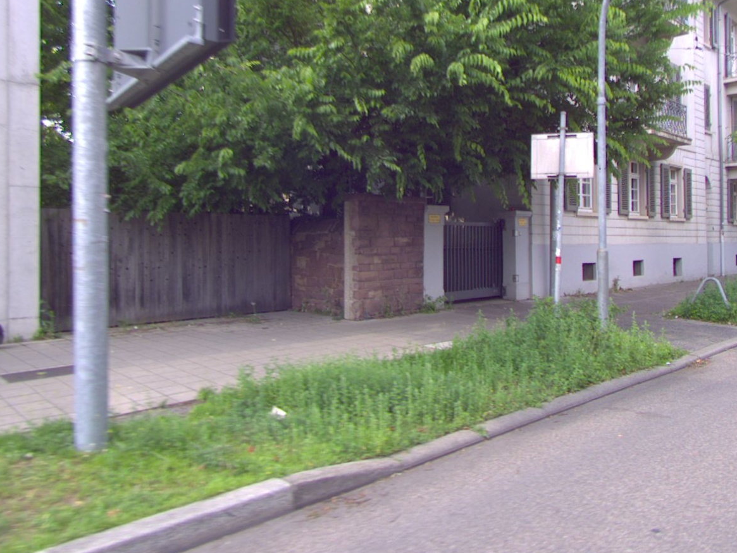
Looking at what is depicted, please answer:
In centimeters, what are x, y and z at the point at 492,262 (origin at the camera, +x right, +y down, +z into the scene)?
(302, -33, 1534)

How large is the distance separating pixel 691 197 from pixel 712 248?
384 centimetres

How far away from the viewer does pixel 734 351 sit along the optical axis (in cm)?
929

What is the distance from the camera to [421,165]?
1052cm

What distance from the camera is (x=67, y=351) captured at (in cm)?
827

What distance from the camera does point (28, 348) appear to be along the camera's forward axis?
27.6ft

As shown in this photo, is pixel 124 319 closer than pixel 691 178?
Yes

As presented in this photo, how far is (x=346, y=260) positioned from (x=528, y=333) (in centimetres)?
441

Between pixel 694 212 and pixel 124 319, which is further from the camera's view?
pixel 694 212

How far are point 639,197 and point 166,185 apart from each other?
14.3 metres

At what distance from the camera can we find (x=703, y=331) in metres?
10.5

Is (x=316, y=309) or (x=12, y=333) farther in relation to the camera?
(x=316, y=309)

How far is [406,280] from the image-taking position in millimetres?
11909

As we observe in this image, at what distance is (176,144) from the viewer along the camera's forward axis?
1002 centimetres

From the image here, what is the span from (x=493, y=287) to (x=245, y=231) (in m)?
6.00

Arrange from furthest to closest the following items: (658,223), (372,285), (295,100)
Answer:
(658,223)
(372,285)
(295,100)

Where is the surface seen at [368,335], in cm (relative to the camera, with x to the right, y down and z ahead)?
(-1, 85, 952)

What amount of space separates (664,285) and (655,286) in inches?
13.4

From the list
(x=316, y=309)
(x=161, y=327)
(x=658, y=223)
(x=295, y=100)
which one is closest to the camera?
(x=295, y=100)

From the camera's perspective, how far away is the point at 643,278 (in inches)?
742

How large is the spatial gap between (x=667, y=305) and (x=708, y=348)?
5229 millimetres

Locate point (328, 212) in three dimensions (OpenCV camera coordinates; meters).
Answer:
(-0.84, -1.31, 13.20)

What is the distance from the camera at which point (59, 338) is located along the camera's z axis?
30.4 ft
